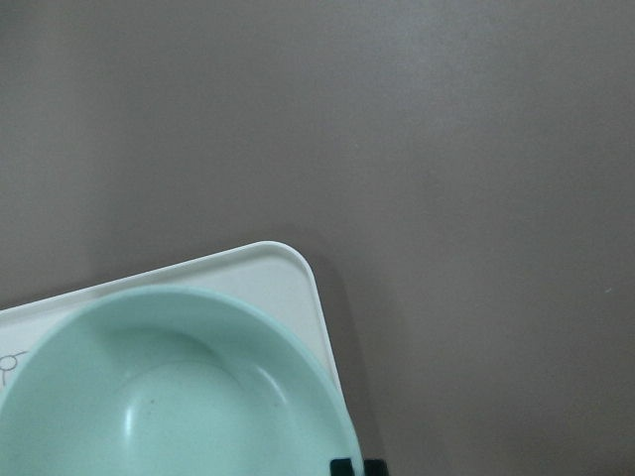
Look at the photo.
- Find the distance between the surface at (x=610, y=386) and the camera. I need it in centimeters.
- Roughly 29.0 cm
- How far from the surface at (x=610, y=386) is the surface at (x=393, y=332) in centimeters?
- Roughly 13.9 cm
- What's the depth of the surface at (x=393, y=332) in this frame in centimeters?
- Roughly 31.7 cm
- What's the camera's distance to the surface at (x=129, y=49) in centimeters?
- Roughly 36.9 cm
